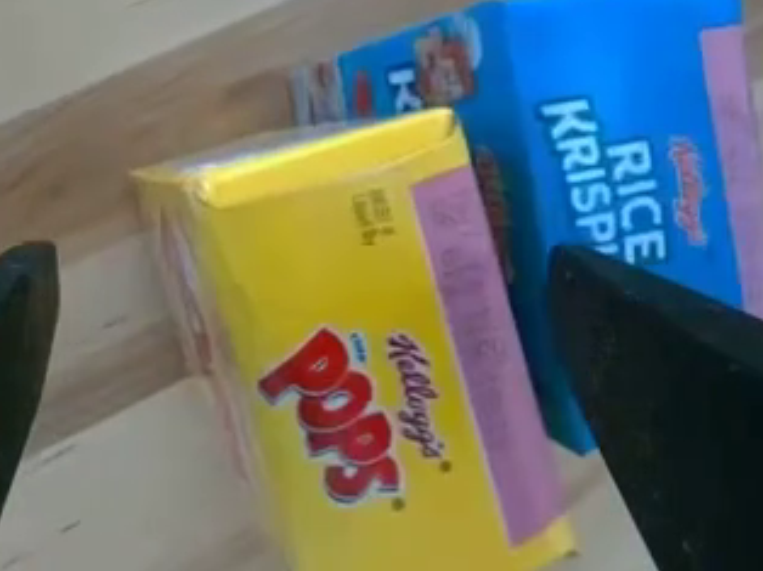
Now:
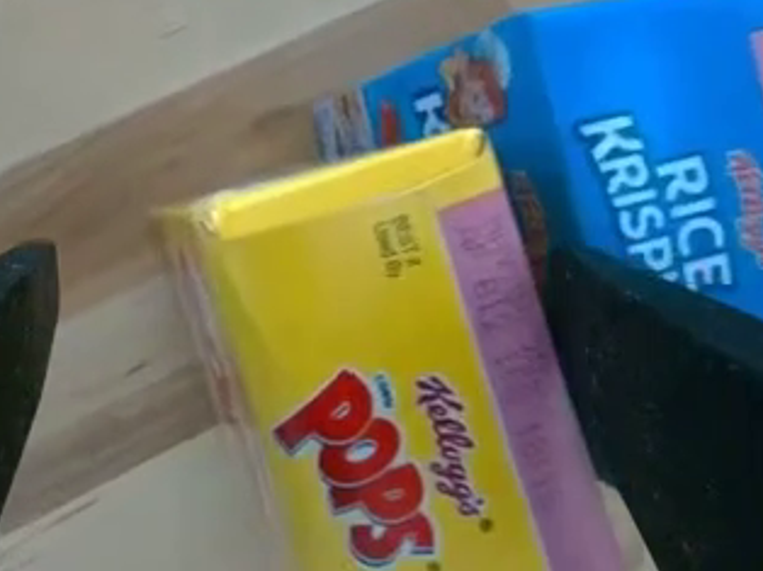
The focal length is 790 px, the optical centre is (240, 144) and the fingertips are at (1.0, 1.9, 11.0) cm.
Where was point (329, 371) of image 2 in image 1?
[310, 329]
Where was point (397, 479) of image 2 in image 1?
[368, 426]
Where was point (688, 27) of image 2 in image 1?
[645, 23]
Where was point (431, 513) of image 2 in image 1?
[397, 456]
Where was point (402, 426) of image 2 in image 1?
[373, 379]
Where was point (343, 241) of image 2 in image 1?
[324, 212]
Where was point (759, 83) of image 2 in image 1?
[703, 77]
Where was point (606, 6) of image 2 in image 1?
out of view
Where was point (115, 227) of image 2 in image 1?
[92, 188]
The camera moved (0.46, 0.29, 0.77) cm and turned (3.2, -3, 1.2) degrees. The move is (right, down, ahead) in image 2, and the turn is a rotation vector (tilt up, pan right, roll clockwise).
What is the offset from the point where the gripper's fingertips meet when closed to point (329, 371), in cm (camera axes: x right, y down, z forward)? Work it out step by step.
In image 1: (310, 329)
Lens distortion: small
Without the rotation = (310, 329) rotated by (-3.2, 3, -1.2) degrees = (358, 376)
Shift in x = 358 - 329 = 29 px
Pixels from centre = 358 - 240 = 118 px
Depth = (focal length * move right - pixels from centre * move ahead) / shift = (790 * 0.46 - 118 * 0.77) / 29 = (363.4 - 90.86) / 29 = 272.54 / 29 = 9.4 cm
Right of the camera = (x - centre x) * depth / focal length = (329 - 240) * 9.4 / 790 = 1.1 cm
Down from the camera = (y - centre y) * depth / focal length = (371 - 144) * 9.4 / 790 = 2.7 cm
From the fingertips = (right, down, depth) - fingertips = (1.1, 2.7, 9.4) - (1.0, 1.9, 11.0) = (0.1, 0.8, -1.6) cm
If I closed now, would that point be between the fingertips? yes
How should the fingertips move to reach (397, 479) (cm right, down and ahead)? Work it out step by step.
In image 1: (368, 426)
Lens distortion: small
Without the rotation = (368, 426) rotated by (-3.2, 3, -1.2) degrees = (421, 477)
Shift in x = 421 - 397 = 24 px
Pixels from centre = 421 - 240 = 181 px
Depth = (focal length * move right - pixels from centre * move ahead) / shift = (790 * 0.46 - 181 * 0.77) / 24 = (363.4 - 139.37) / 24 = 224.03 / 24 = 9.3 cm
Right of the camera = (x - centre x) * depth / focal length = (397 - 240) * 9.3 / 790 = 1.8 cm
Down from the camera = (y - centre y) * depth / focal length = (479 - 144) * 9.3 / 790 = 3.9 cm
From the fingertips = (right, down, depth) - fingertips = (1.8, 3.9, 9.3) - (1.0, 1.9, 11.0) = (0.8, 2.0, -1.7) cm
If I closed now, would that point be between the fingertips? maybe
